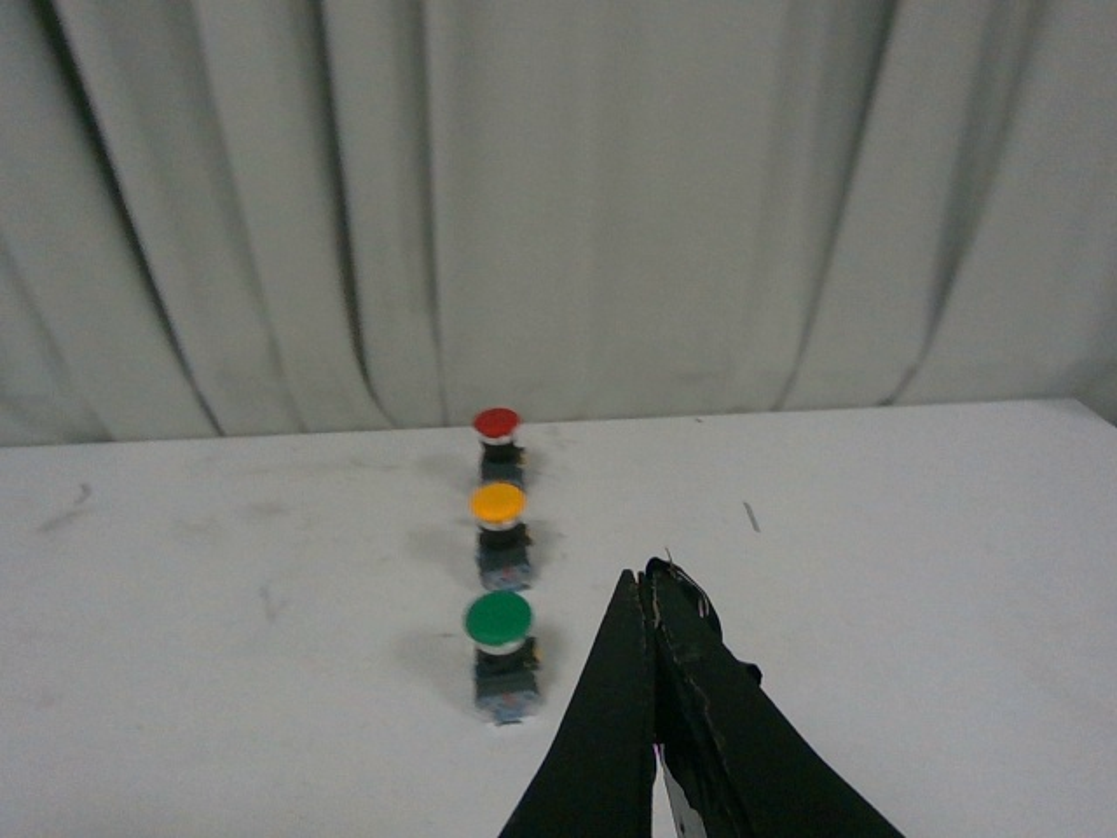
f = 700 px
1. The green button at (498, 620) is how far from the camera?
14.7 inches
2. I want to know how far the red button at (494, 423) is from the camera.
21.9 inches
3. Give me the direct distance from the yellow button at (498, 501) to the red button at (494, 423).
4.2 inches
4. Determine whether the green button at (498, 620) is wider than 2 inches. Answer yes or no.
No
